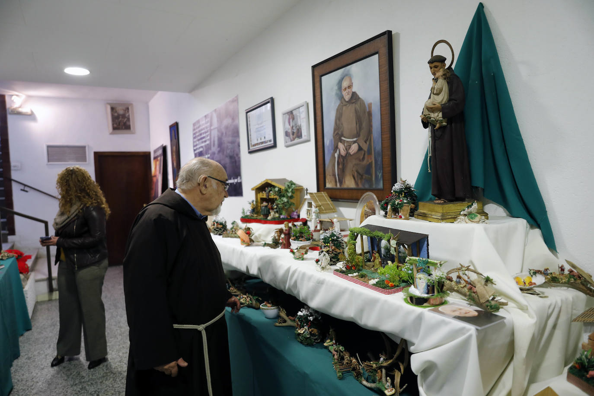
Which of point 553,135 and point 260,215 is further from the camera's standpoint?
point 260,215

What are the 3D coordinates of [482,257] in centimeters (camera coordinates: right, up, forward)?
(77, -25, 148)

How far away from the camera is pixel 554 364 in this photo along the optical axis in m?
1.34

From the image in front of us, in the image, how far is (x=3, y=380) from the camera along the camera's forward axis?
267cm

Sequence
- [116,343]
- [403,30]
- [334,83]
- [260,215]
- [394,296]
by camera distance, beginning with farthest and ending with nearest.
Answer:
[116,343] > [260,215] > [334,83] > [403,30] > [394,296]

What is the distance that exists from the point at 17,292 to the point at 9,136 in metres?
4.71

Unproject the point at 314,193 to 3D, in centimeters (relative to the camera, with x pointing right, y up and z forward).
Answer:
(14, 3, 279)

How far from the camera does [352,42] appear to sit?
102 inches

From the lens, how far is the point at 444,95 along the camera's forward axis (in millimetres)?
1663

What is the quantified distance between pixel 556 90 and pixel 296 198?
2101 millimetres

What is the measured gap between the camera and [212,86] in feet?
16.7

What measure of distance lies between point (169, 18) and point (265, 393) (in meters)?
3.24

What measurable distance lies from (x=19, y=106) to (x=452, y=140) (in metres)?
8.44

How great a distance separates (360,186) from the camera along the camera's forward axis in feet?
8.39

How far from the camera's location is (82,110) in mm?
7781

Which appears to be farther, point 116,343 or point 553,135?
point 116,343

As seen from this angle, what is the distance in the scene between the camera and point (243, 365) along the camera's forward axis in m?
2.50

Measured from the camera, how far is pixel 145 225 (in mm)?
1677

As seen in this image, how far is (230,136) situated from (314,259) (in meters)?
2.87

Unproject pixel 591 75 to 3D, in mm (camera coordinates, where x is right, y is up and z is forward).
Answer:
(1183, 490, 1430)

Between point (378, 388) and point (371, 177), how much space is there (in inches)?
52.2

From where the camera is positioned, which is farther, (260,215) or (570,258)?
(260,215)

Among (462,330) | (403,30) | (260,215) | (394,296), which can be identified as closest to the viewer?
(462,330)
